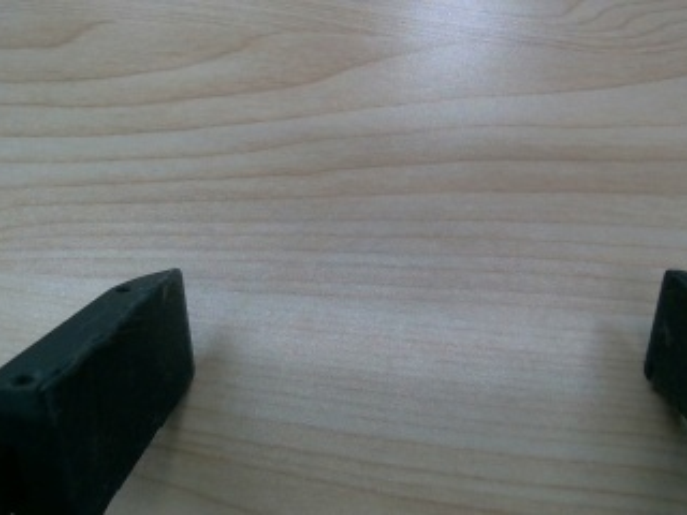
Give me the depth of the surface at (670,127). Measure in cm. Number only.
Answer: 11.9
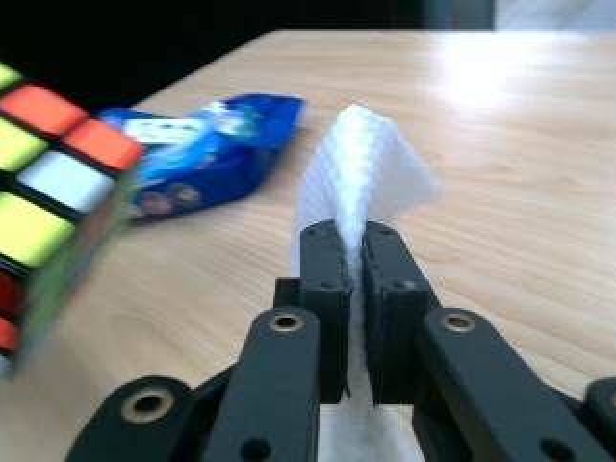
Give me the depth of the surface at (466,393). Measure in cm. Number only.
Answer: 5.4
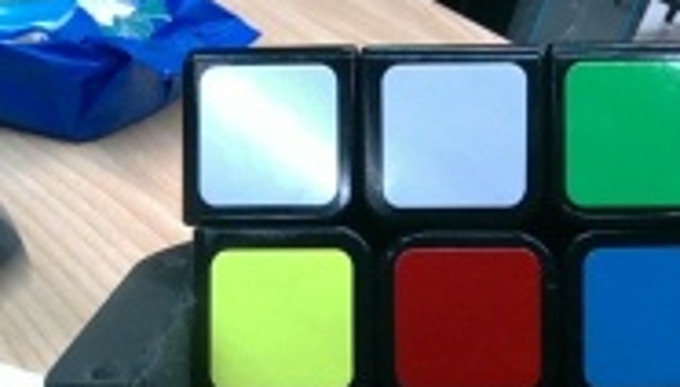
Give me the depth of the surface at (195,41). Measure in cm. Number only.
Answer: 35.7
